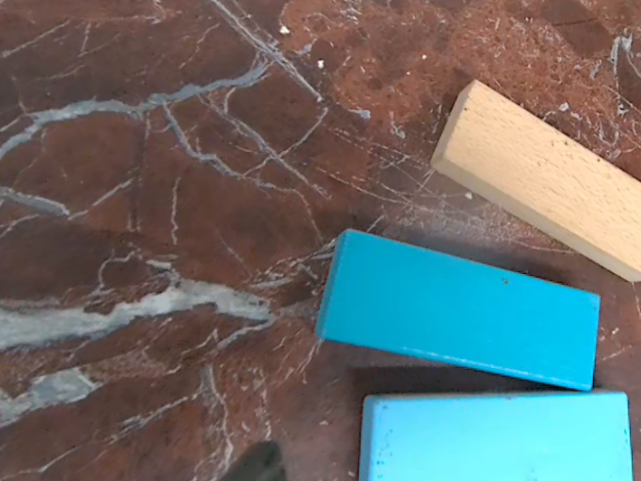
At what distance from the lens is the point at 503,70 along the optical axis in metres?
0.216

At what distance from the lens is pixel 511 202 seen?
201 mm

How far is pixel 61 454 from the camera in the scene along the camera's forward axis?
0.612 feet

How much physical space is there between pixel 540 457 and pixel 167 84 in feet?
0.513

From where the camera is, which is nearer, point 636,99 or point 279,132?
point 279,132

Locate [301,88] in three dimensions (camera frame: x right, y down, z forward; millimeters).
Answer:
(-5, -47, 204)

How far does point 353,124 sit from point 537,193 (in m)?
0.066

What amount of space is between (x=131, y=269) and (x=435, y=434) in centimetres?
9.6

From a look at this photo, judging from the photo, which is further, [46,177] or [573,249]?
[573,249]

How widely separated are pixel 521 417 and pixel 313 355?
0.066 metres

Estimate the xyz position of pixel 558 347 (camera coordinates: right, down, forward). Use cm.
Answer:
(7.7, 3.3, 19.3)

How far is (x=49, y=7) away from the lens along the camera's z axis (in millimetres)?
196

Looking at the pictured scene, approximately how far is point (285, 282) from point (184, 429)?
43 millimetres

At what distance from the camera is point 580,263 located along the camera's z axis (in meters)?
0.213

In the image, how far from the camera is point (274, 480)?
0.325 feet

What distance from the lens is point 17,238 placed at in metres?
0.189

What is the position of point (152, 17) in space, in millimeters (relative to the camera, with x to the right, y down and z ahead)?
(-50, -66, 200)

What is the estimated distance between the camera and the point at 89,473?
187 mm

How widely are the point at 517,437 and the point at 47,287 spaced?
0.137 m

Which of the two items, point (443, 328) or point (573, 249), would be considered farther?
point (573, 249)

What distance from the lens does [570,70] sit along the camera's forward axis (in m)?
0.221
